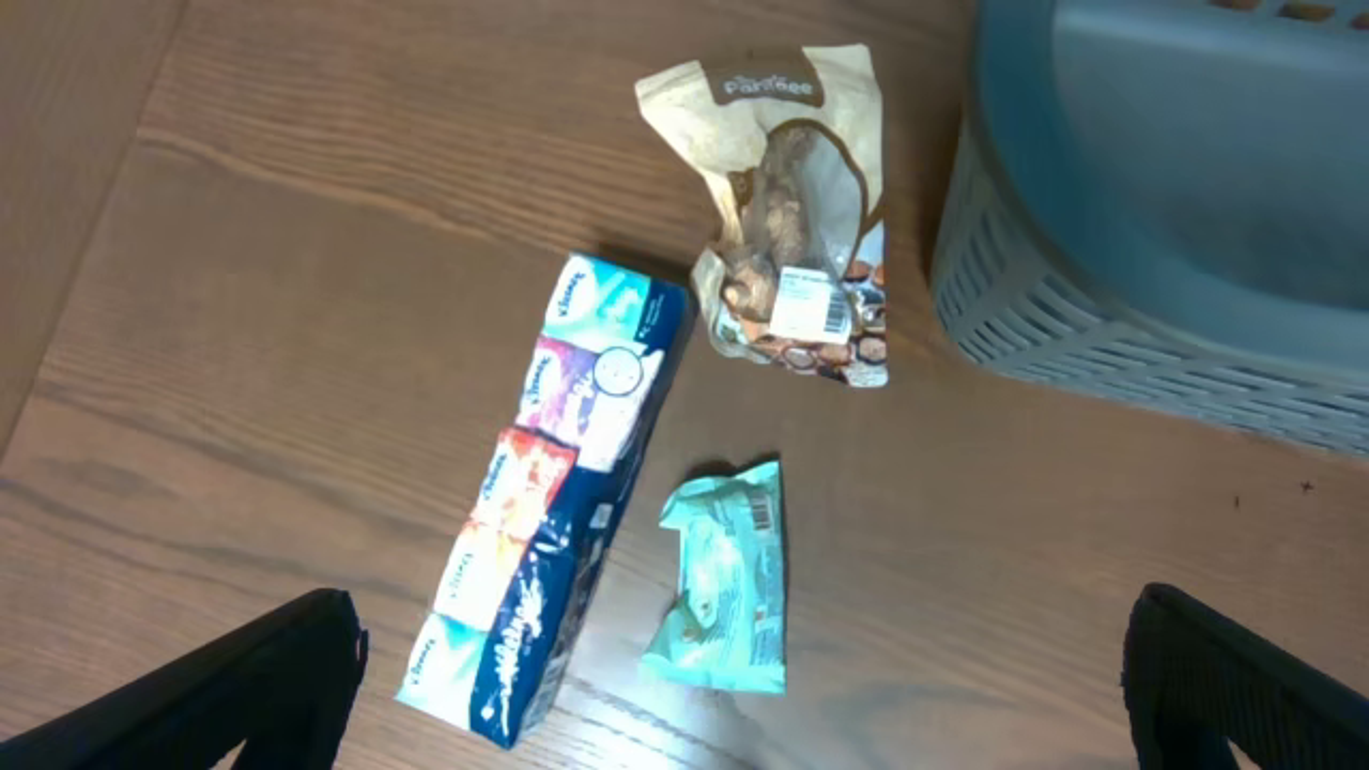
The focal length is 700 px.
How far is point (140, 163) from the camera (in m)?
0.499
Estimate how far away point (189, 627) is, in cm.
44.8
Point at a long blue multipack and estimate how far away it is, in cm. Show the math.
Pixel: (520, 576)
Opposite edges: (462, 727), (641, 274)
Apparent span = sqrt((641 - 462)^2 + (727 - 274)^2) = 487 px
True span: about 26.2 cm
Depth = focal length * true span / apparent span = 700 * 26.2 / 487 = 37.7 cm
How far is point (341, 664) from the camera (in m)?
0.088
